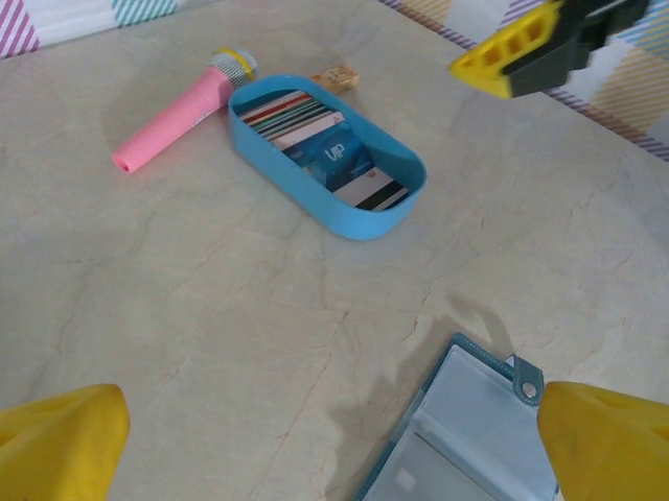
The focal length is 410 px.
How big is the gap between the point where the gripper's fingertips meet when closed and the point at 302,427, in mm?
180

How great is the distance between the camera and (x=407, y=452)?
9.81 inches

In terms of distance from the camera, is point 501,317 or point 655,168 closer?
point 501,317

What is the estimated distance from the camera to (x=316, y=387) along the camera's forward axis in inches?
10.72

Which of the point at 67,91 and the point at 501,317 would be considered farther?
the point at 67,91

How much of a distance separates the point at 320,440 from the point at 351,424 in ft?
0.07

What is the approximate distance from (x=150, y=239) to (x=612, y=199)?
482 mm

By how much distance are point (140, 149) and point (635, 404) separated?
36.4 centimetres

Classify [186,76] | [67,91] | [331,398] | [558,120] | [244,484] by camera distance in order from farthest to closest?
1. [558,120]
2. [186,76]
3. [67,91]
4. [331,398]
5. [244,484]

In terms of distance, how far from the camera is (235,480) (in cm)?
23.2

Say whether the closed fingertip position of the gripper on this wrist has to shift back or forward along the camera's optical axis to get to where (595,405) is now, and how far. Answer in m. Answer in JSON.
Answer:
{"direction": "back", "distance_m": 0.017}

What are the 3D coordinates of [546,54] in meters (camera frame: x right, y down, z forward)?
(0.109, -0.099, 0.204)

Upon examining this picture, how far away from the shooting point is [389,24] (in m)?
0.62

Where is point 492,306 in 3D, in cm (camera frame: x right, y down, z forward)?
(13.6, 4.5, 33.9)

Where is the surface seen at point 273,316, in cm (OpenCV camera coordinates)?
(-4.0, 4.7, 29.7)

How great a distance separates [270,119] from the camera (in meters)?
0.38

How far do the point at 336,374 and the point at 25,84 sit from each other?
40.3 cm

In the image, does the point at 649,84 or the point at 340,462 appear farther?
the point at 649,84

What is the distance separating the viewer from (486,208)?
41.0 centimetres

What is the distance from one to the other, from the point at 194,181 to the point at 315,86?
153 mm

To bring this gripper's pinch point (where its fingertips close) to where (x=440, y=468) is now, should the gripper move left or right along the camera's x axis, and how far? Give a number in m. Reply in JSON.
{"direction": "right", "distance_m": 0.067}

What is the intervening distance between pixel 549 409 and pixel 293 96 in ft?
1.24

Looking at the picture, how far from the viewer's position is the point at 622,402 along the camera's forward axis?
0.256 feet

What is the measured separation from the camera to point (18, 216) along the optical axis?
1.007 ft

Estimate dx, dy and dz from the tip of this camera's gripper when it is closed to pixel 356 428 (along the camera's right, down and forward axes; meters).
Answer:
(0.017, 0.078, 0.169)

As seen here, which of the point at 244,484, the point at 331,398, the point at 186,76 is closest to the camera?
the point at 244,484

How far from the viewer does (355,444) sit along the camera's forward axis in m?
0.26
